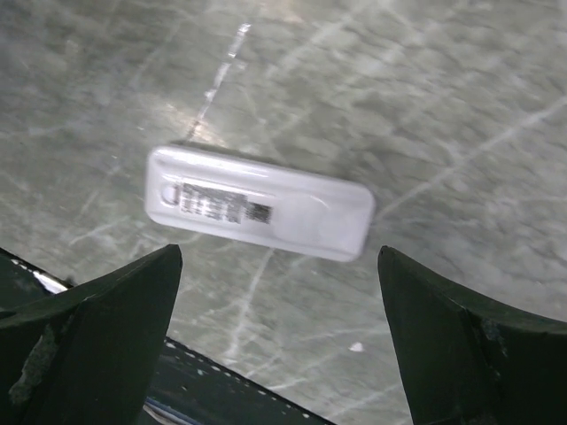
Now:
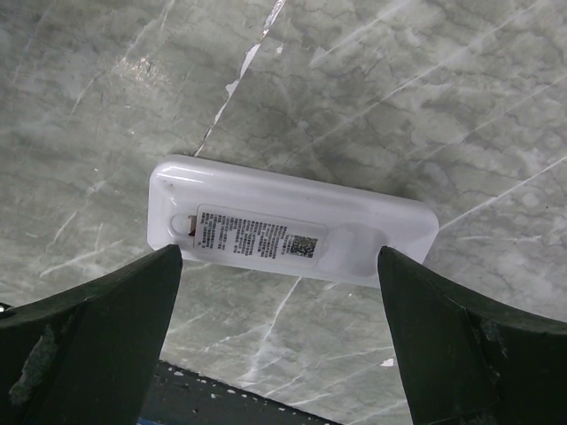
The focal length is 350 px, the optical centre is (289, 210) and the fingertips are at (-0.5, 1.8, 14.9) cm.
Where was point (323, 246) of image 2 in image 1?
[277, 214]
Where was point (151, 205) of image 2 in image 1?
[148, 179]
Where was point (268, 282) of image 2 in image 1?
[244, 258]
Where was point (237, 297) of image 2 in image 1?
[219, 271]
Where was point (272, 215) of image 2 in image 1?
[235, 186]
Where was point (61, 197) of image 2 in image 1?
[88, 179]
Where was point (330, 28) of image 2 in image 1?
[278, 50]
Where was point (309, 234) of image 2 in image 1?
[264, 203]
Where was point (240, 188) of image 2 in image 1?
[212, 165]
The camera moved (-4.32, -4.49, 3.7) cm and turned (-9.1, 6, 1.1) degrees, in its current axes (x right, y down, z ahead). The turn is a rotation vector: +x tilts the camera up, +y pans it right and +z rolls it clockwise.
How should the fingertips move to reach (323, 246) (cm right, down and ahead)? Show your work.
Match in image 1: (277, 214)
Lens distortion: small
With the camera's turn undone = (277, 214) rotated by (9.1, -6, -1.1) degrees = (239, 158)
Shift in y = 158 - 246 = -88 px
Pixels from centre = 158 - 210 = -52 px
Depth = (focal length · move down - pixels from centre · move ahead) / shift = (350 · (-4.49) - (-52) · 3.7) / (-88) = (-1571.5 - (-192.4)) / (-88) = -1379.1 / (-88) = 15.7 cm
Right of the camera = (x - centre x) · depth / focal length = (323 - 289) · 15.7 / 350 = 1.5 cm
Down from the camera = (y - centre y) · depth / focal length = (246 - 210) · 15.7 / 350 = 1.6 cm
From the fingertips = (right, down, depth) - fingertips = (1.5, 1.6, 15.7) - (-0.5, 1.8, 14.9) = (2.0, -0.2, 0.8) cm
Between the fingers? maybe
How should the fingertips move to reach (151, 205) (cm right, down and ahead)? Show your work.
Match in image 1: (148, 179)
Lens distortion: small
With the camera's turn undone = (148, 179) rotated by (9.1, -6, -1.1) degrees = (97, 122)
Shift in y = 122 - 205 = -83 px
Pixels from centre = 122 - 210 = -88 px
Depth = (focal length · move down - pixels from centre · move ahead) / shift = (350 · (-4.49) - (-88) · 3.7) / (-83) = (-1571.5 - (-325.6)) / (-83) = -1245.9 / (-83) = 15.0 cm
Right of the camera = (x - centre x) · depth / focal length = (151 - 289) · 15.0 / 350 = -5.9 cm
Down from the camera = (y - centre y) · depth / focal length = (205 - 210) · 15.0 / 350 = -0.2 cm
From the fingertips = (right, down, depth) - fingertips = (-5.9, -0.2, 15.0) - (-0.5, 1.8, 14.9) = (-5.4, -2.0, 0.1) cm
Between the fingers? no
